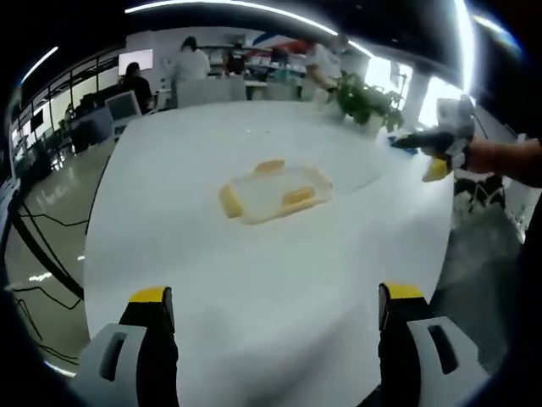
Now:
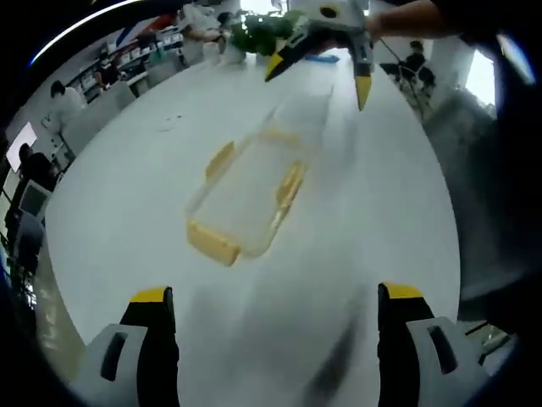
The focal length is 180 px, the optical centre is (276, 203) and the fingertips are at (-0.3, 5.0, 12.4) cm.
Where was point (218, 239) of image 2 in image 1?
[236, 200]
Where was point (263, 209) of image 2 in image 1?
[273, 204]
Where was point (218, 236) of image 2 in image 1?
[236, 198]
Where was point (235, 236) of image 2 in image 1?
[245, 205]
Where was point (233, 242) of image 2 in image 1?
[242, 207]
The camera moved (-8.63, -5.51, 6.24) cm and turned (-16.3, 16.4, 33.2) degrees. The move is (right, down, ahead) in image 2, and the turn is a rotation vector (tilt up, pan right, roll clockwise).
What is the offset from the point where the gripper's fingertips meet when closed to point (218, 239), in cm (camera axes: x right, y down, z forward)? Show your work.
Match in image 1: (236, 200)
Lens distortion: small
Corrected for the turn = (236, 200) rotated by (16.3, -16.4, -33.2) degrees = (167, 189)
Disparity in x = 167 - 218 = -51 px
Pixels from centre = 167 - 276 = -109 px
Depth = (focal length * move right - pixels from centre * move ahead) / disparity = (180 * (-8.63) - (-109) * 6.24) / (-51) = (-1553.4 - (-680.16)) / (-51) = -873.24 / (-51) = 17.1 cm
Right of the camera ≈ -5.7 cm
Down from the camera ≈ 3.6 cm
Offset = (right, down, depth) - fingertips = (-5.7, 3.6, 17.1) - (-0.3, 5.0, 12.4) = (-5.4, -1.4, 4.7) cm
Between the fingers? no
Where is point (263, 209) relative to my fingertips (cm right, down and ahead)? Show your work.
Match in image 1: (273, 204)
Lens distortion: small
Corrected for the turn = (273, 204) rotated by (16.3, -16.4, -33.2) degrees = (207, 170)
Disparity in x = 207 - 263 = -56 px
Pixels from centre = 207 - 276 = -69 px
Depth = (focal length * move right - pixels from centre * move ahead) / disparity = (180 * (-8.63) - (-69) * 6.24) / (-56) = (-1553.4 - (-430.56)) / (-56) = -1122.84 / (-56) = 20.1 cm
Right of the camera = (x - centre x) * depth / focal length = (263 - 276) * 20.1 / 180 = -1.5 cm
Down from the camera = (y - centre y) * depth / focal length = (209 - 203) * 20.1 / 180 = 0.7 cm
Offset = (right, down, depth) - fingertips = (-1.5, 0.7, 20.1) - (-0.3, 5.0, 12.4) = (-1.2, -4.3, 7.7) cm
Between the fingers? no
